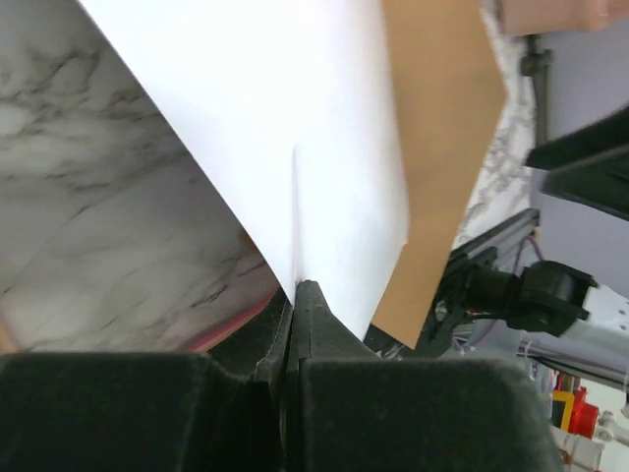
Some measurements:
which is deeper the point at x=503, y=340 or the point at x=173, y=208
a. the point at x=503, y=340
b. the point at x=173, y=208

a

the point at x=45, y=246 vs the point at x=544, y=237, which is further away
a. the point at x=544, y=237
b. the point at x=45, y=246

a

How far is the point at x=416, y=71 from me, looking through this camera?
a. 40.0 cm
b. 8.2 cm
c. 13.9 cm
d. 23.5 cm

a

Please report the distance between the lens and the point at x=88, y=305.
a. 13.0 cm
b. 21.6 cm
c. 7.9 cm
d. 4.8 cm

b

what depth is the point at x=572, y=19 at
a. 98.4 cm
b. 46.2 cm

b

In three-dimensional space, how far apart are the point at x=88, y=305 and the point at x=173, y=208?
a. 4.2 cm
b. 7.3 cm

b

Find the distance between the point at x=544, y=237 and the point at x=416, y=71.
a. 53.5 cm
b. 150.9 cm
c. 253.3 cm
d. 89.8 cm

a

